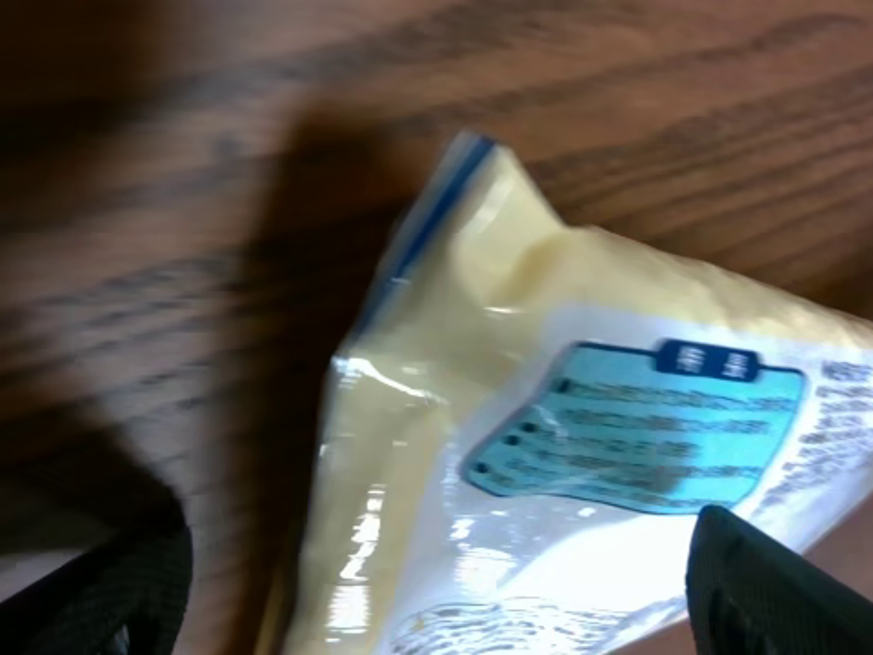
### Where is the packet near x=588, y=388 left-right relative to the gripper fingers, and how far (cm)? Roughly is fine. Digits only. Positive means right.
+2

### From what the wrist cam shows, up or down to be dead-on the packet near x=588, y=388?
up

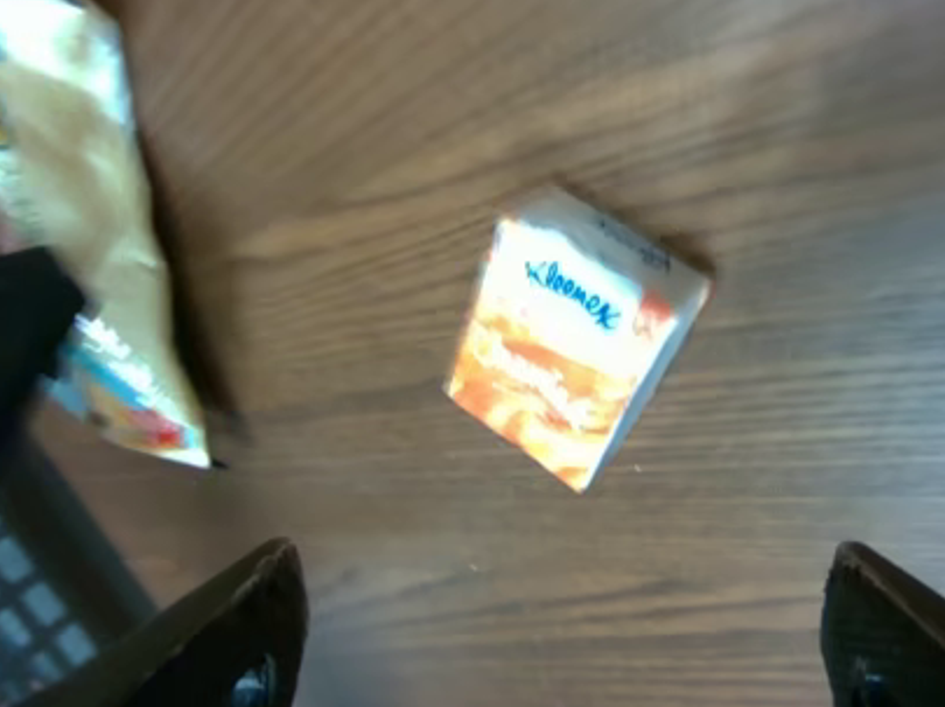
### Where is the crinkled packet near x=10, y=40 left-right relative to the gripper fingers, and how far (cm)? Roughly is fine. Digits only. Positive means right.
-18

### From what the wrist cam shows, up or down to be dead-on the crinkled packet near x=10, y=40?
up

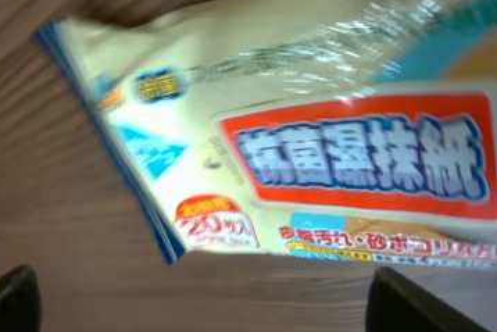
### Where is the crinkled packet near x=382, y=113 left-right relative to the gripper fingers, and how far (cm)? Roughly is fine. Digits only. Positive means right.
+5

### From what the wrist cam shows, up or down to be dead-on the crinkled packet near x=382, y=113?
up

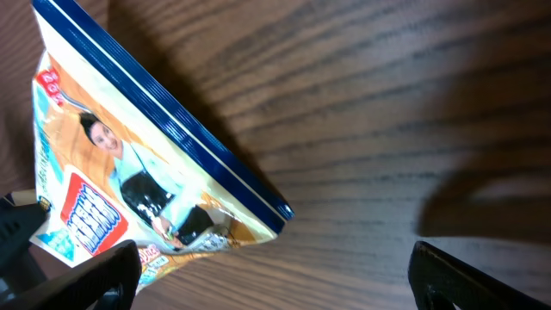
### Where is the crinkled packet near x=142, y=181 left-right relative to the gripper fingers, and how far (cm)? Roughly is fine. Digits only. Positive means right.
-6

